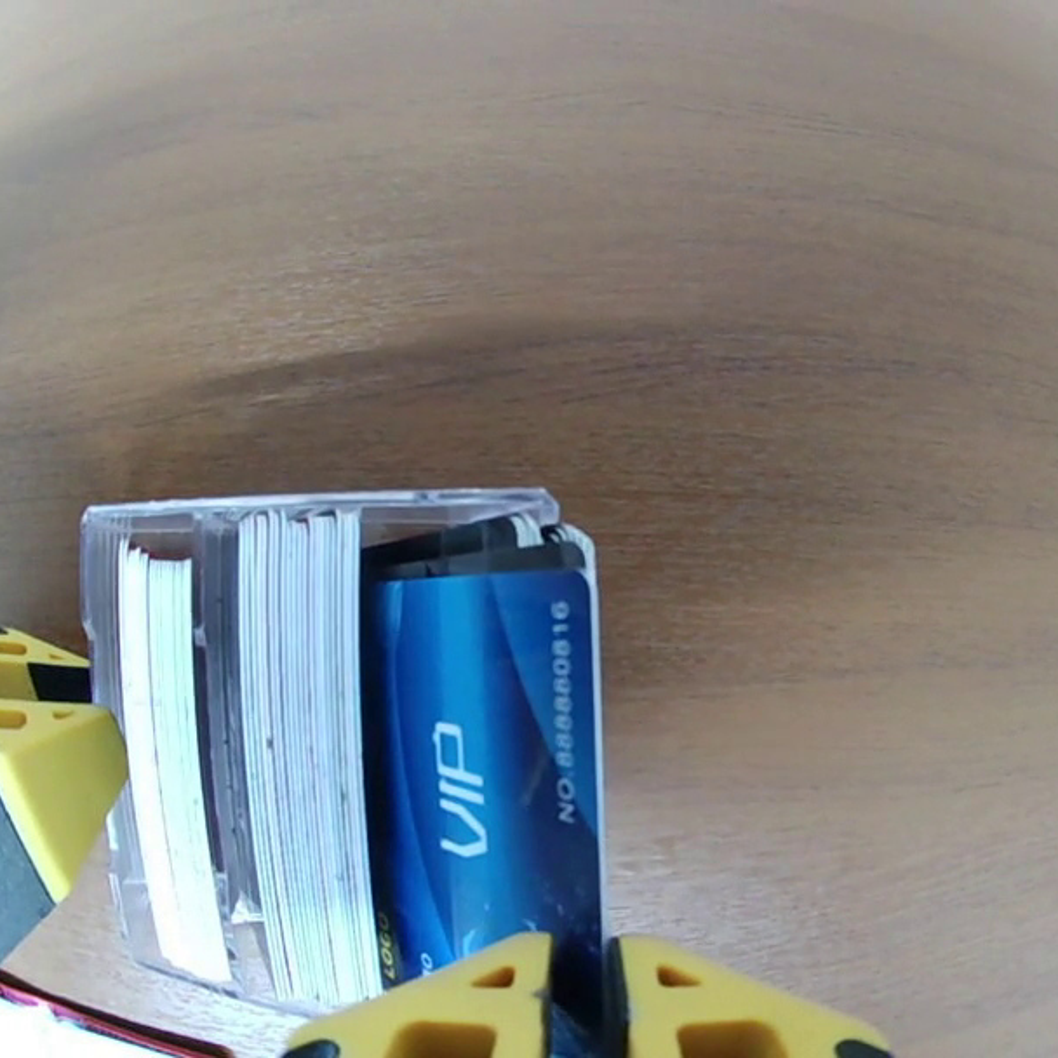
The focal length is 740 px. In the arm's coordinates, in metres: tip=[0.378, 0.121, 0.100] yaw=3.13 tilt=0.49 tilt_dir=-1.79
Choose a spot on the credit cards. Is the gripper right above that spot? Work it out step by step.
Credit cards: at (275, 731)
Where the gripper would land: (582, 767)
Gap right in the picture: about -0.057 m
Gap up in the picture: about 0.021 m
Picture right, in the arm's axes = (cos(yaw), sin(yaw)) = (cos(3.13), sin(3.13)) = (-1.000, 0.012)
Picture up, in the arm's axes = (-sin(yaw), cos(yaw)) = (-0.012, -1.000)
Move = gap right * picture right + gap up * picture up = -0.057 * (-1.000, 0.012) + 0.021 * (-0.012, -1.000) = (0.057, -0.022) m
Target = tip + move = (0.378, 0.121) + (0.057, -0.022) = (0.435, 0.099) m
Distance to move = sqrt(0.057^2 + (-0.022)^2) = 0.061 m
Lined up (within 0.02 m)? 0.061 >= 0.02, so no
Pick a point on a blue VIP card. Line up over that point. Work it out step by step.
Blue VIP card: at (484, 766)
Where the gripper would land: (582, 767)
Gap right in the picture: about -0.019 m
Gap up in the picture: about 0.022 m
Picture right, in the arm's axes = (cos(yaw), sin(yaw)) = (cos(3.13), sin(3.13)) = (-1.000, 0.012)
Picture up, in the arm's axes = (-sin(yaw), cos(yaw)) = (-0.012, -1.000)
Move = gap right * picture right + gap up * picture up = -0.019 * (-1.000, 0.012) + 0.022 * (-0.012, -1.000) = (0.019, -0.022) m
Target = tip + move = (0.378, 0.121) + (0.019, -0.022) = (0.397, 0.099) m
Distance to move = sqrt(0.019^2 + (-0.022)^2) = 0.029 m
Already lined up (within 0.02 m)? 0.029 >= 0.02, so no
